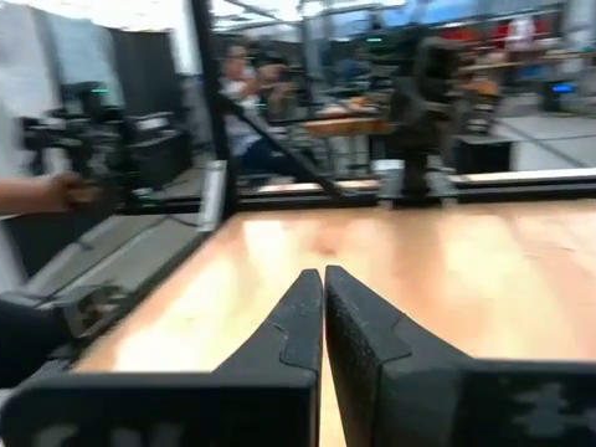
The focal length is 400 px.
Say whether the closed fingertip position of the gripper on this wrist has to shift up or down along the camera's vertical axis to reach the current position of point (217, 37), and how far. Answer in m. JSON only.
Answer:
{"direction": "up", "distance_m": 0.363}

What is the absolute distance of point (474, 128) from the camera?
56.2 cm

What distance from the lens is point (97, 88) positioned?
81.2cm

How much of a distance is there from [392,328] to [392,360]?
0.036ft

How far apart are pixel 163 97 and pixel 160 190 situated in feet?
10.459

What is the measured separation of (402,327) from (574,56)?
5909 mm

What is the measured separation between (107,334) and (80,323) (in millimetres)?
34

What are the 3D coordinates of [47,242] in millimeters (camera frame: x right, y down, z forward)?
(-1666, 128, 2592)

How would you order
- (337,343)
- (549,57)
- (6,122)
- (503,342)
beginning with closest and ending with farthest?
(337,343), (503,342), (6,122), (549,57)

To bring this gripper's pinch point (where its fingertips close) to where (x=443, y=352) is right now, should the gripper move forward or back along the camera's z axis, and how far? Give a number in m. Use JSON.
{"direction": "back", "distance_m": 0.047}

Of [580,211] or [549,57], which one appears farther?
[549,57]

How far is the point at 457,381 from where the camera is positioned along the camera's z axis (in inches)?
1.60

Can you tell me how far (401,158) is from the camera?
28.35 inches

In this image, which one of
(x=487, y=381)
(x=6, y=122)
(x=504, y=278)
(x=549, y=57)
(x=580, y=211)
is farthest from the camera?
(x=549, y=57)

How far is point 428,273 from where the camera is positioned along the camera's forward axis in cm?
49.6

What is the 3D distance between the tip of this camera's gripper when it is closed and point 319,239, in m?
0.538

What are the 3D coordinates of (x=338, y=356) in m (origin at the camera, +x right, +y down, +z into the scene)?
(0.009, 0.029, 0.087)

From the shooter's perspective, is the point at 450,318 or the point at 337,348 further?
the point at 450,318

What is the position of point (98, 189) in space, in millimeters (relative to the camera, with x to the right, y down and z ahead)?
(-425, -73, 838)

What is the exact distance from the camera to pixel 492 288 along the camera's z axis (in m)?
0.447

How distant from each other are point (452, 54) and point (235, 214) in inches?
18.82

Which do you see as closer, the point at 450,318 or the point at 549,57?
the point at 450,318

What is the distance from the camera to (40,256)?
251.1 cm

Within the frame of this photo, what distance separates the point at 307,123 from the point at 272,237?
1.523 meters

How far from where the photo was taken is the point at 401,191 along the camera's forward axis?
0.737m

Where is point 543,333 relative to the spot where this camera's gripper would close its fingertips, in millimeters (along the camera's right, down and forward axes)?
(211, 78, 254)

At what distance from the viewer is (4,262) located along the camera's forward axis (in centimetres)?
244.5
